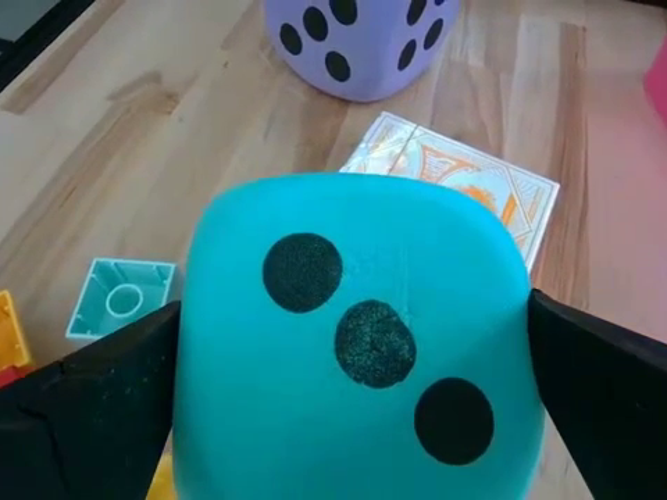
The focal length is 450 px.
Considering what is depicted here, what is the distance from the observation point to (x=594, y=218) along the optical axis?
0.552ft

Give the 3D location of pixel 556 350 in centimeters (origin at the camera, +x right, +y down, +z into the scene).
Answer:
(4.5, 2.1, 9.3)

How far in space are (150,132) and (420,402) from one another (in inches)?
5.76

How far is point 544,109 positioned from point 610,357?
0.470ft

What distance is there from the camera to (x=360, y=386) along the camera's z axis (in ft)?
0.300

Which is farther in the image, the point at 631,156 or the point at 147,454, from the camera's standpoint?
the point at 631,156

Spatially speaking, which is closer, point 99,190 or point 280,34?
point 99,190

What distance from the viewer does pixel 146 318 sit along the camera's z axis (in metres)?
0.093

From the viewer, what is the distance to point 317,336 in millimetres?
93

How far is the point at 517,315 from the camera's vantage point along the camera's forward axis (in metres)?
0.098

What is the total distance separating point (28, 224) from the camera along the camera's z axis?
0.515 ft

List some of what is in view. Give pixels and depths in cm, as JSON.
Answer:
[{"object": "teal die", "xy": [353, 368], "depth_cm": 9.2}]

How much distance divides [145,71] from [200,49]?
2.6 cm

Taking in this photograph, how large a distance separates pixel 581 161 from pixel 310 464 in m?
0.158

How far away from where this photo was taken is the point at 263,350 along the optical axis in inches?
3.59

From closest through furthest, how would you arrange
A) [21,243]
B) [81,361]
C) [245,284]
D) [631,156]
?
1. [81,361]
2. [245,284]
3. [21,243]
4. [631,156]

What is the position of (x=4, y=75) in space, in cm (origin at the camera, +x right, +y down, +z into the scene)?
(-14.1, -7.5, 18.9)

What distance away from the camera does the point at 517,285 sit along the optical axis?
9.9 cm
